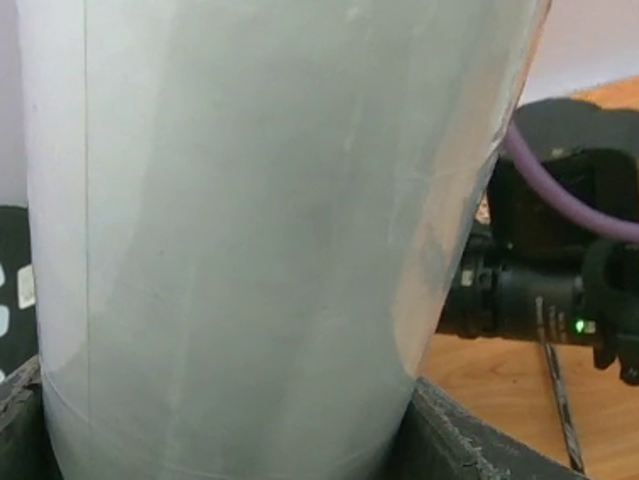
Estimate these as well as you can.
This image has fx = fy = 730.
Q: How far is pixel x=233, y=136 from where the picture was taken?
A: around 0.069 m
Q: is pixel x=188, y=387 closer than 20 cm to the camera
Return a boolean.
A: true
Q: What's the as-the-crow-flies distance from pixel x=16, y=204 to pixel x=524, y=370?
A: around 0.528 m
